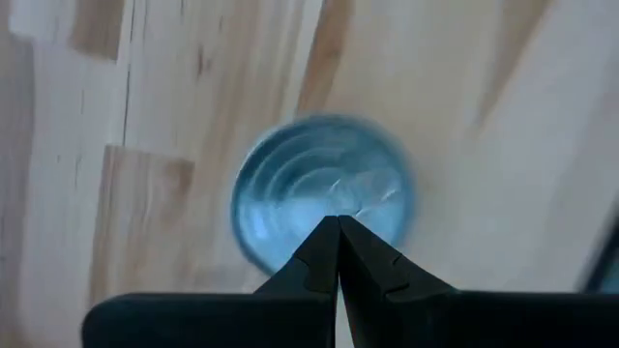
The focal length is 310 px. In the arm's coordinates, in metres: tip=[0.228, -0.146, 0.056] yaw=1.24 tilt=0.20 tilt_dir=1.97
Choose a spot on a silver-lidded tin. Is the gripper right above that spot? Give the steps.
Silver-lidded tin: pixel (325, 168)
Going straight down, the gripper lands at: (311, 186)
Error right in the image ~ 0.008 m
Error up in the image ~ 0.010 m
Image right, in the arm's axes = (cos(yaw), sin(yaw)) = (cos(1.24), sin(1.24)) = (0.325, 0.946)
Image up, in the arm's axes = (-sin(yaw), cos(yaw)) = (-0.946, 0.325)
Move = error right * image right + error up * image up = 0.008 * (0.325, 0.946) + 0.010 * (-0.946, 0.325) = (-0.007, 0.011) m
New position = tip + move = (0.228, -0.146) + (-0.007, 0.011) = (0.221, -0.135) m
Distance to move = sqrt((-0.007)**2 + 0.011**2) = 0.013 m
Lined up (within 0.02 m)? 0.013 < 0.02, so yes
